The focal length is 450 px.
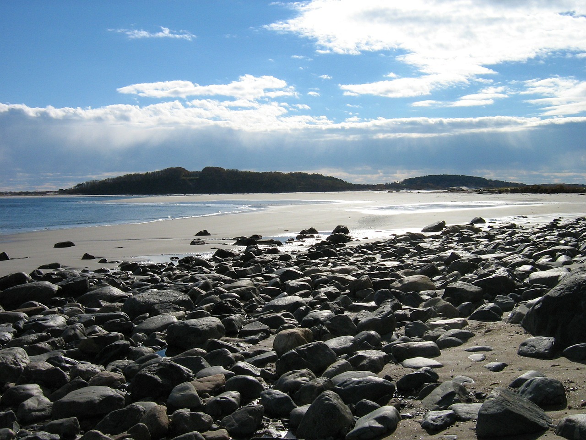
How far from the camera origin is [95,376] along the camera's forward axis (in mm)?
3902

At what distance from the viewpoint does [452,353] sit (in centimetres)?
389

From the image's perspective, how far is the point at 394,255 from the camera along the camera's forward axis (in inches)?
410

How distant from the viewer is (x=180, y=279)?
336 inches

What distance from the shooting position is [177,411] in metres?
3.17

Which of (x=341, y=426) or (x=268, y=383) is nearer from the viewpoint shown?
(x=341, y=426)

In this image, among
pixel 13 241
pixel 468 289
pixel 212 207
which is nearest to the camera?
pixel 468 289

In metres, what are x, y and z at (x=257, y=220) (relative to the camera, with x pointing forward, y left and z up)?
(22.70, 1.81, -0.03)

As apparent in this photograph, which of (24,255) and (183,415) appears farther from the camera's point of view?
(24,255)

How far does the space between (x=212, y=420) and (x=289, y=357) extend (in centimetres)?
94

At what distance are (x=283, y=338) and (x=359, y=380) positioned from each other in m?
1.21

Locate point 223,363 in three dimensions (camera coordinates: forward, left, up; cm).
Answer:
(415, 64, -132)

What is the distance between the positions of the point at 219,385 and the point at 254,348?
1.09 metres

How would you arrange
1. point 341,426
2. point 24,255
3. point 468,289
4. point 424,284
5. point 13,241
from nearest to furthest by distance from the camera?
1. point 341,426
2. point 468,289
3. point 424,284
4. point 24,255
5. point 13,241

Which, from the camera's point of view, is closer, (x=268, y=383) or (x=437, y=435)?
(x=437, y=435)

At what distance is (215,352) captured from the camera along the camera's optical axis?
168 inches

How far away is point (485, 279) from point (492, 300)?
1.27 feet

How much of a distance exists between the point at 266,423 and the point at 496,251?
8089 mm

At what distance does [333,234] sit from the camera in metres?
13.6

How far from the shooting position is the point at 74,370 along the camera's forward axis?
4.10m

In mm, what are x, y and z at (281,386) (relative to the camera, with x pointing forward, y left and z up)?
(3482, 86, -1279)

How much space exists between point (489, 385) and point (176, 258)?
9.77 metres

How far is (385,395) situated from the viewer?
3.18 metres
